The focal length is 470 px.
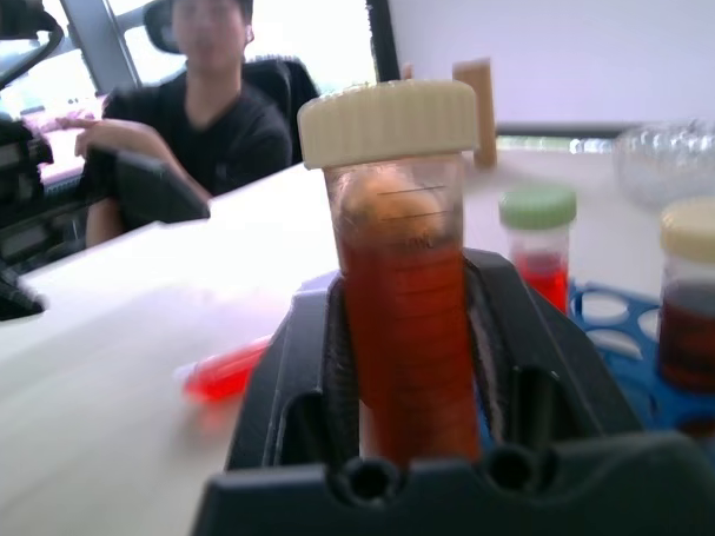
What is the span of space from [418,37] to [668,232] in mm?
842

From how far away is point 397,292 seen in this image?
8.4cm

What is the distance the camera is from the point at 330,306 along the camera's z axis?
0.087 m

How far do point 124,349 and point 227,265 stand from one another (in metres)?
0.142

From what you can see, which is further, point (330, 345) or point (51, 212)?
point (51, 212)

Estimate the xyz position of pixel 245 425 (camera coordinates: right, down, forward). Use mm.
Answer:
(-16, 23, 66)

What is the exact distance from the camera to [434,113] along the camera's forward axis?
0.252ft

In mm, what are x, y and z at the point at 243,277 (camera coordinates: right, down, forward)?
(-110, 9, 447)

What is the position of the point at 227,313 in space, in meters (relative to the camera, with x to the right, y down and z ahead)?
(-0.109, 0.039, 0.388)

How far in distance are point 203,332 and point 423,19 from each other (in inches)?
29.80

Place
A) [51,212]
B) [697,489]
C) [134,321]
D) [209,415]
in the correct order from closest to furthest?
1. [697,489]
2. [51,212]
3. [209,415]
4. [134,321]

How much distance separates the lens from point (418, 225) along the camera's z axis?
82 mm

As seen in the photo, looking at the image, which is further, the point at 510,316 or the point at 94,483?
the point at 94,483

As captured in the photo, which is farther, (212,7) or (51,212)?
(212,7)

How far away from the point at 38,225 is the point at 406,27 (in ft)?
2.800

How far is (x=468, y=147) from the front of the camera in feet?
0.267

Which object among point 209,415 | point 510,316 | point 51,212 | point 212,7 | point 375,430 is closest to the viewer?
point 510,316

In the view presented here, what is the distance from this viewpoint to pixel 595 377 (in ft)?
0.221

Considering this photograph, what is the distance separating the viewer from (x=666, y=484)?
53mm

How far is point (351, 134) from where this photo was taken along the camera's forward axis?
0.078 metres

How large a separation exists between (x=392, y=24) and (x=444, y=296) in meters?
0.975

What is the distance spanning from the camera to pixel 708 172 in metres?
0.406

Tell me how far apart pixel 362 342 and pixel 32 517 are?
25.4cm
